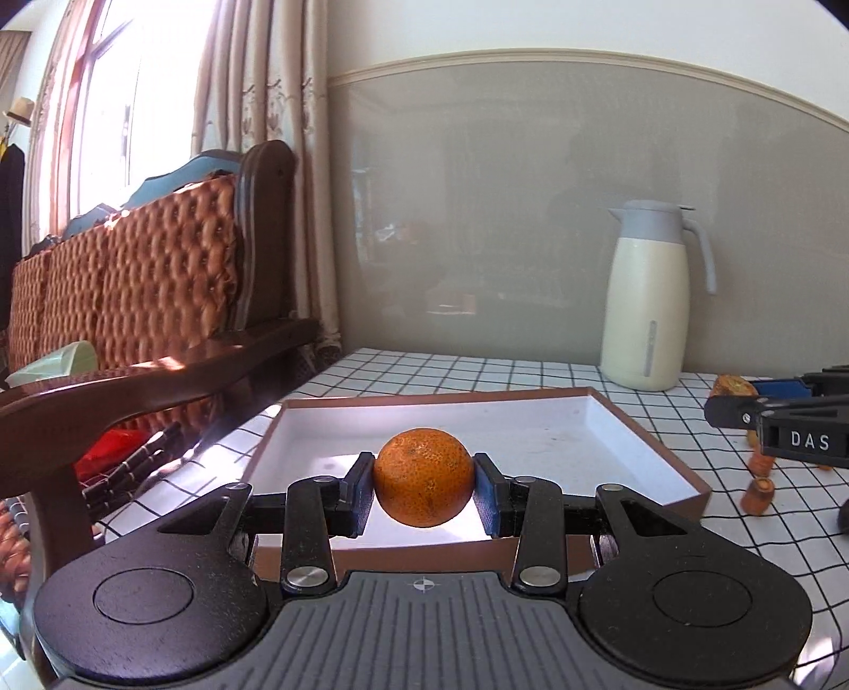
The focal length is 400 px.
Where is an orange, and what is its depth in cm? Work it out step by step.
Position in the image: (423, 468)
Endpoints: (373, 477), (474, 477)
Size in the image = 474 - 373 = 101 px
True size: about 3.3 cm
Depth = focal length * true size / size in the image = 400 * 3.3 / 101 = 13.1 cm
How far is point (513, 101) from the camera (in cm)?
57.0
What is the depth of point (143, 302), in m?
0.645
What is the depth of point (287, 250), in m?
0.687
